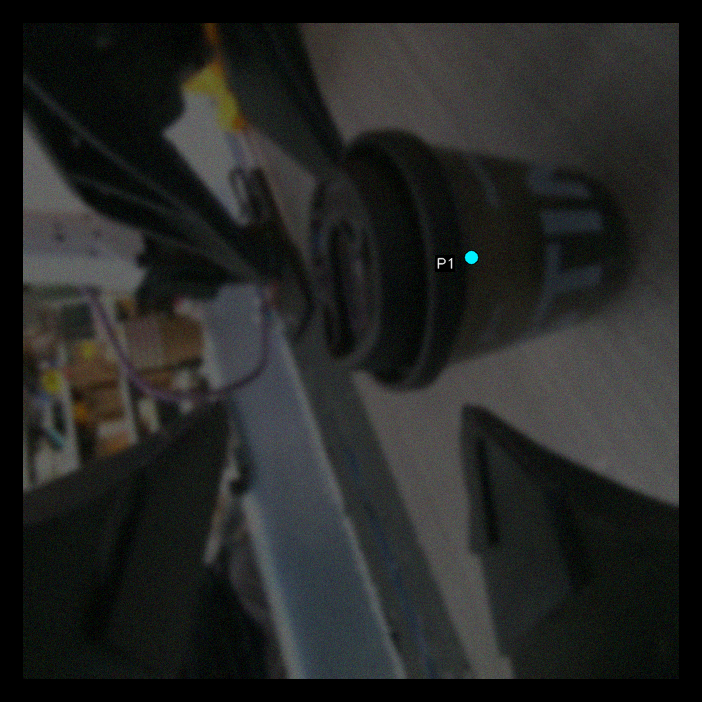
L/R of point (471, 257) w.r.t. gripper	right
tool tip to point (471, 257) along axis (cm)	4
